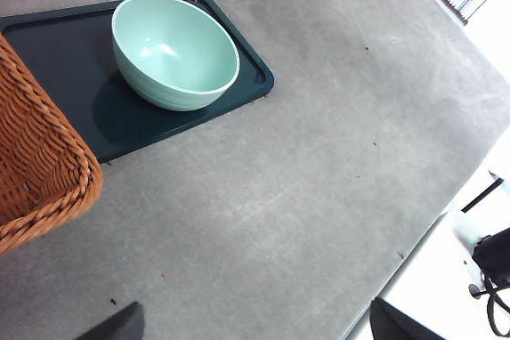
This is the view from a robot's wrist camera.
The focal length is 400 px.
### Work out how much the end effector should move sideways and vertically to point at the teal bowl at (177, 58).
Left by 0.088 meters, up by 0.075 meters.

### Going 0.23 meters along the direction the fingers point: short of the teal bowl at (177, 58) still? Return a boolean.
True

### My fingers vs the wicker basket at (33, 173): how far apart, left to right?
Left by 0.168 meters.

